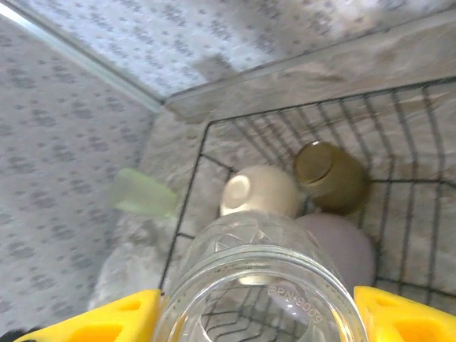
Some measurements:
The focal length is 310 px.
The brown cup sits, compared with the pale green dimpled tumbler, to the right in the photo.
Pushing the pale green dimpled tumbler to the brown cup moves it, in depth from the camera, closer
